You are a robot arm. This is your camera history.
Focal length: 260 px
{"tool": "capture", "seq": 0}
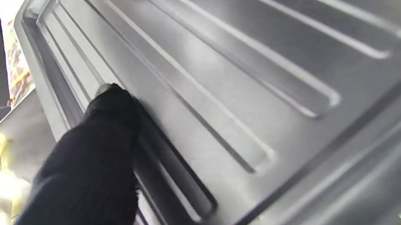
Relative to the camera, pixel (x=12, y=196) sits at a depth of 31 inches.
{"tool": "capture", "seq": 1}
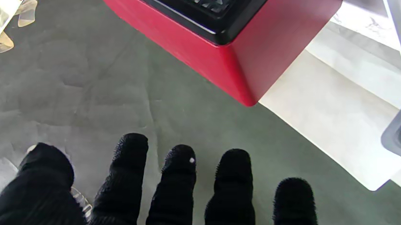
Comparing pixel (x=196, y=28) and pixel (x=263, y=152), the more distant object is pixel (x=263, y=152).
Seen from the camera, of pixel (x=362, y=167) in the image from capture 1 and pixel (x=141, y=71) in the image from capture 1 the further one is pixel (x=141, y=71) in the image from capture 1.
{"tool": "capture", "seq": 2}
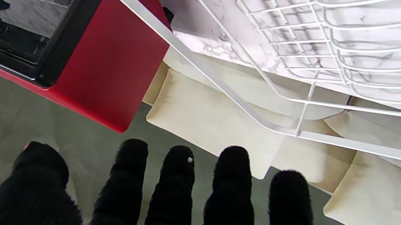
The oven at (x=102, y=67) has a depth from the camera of 11 inches.
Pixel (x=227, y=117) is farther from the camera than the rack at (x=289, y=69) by 9 inches.
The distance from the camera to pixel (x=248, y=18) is 14 inches.
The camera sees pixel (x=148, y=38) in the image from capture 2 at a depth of 14 inches.
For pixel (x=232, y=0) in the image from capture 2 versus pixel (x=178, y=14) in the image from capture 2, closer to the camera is pixel (x=232, y=0) in the image from capture 2.
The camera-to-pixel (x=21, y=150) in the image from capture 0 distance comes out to 33 inches.
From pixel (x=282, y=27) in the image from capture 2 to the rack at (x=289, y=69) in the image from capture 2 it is 3 inches.
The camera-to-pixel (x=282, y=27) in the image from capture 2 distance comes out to 13 inches.
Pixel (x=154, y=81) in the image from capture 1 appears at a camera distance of 28 inches.
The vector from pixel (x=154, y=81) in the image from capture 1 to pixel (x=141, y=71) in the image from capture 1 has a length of 2 inches.
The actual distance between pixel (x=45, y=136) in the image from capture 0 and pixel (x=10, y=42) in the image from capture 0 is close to 51 inches.
